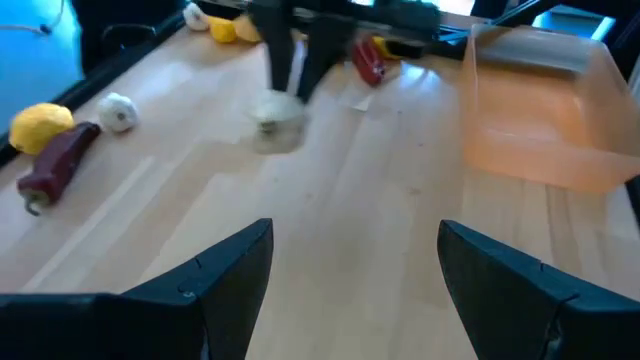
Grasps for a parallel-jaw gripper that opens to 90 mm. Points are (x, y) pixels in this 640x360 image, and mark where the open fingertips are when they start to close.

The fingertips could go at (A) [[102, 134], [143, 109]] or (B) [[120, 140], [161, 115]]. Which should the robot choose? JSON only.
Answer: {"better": "A", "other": "misses"}

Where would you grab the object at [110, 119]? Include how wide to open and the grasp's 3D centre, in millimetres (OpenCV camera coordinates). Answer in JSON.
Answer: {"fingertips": [[95, 129], [145, 109]], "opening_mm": 65, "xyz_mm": [-263, -83, 419]}

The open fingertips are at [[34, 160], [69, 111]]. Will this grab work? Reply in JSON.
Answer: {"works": true}

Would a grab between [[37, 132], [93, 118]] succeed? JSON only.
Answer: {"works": false, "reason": "finger_hits_object"}

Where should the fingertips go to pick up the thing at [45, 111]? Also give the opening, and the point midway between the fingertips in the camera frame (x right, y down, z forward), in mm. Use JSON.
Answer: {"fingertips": [[12, 162], [87, 161]], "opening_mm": 83, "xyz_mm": [-318, -24, 374]}

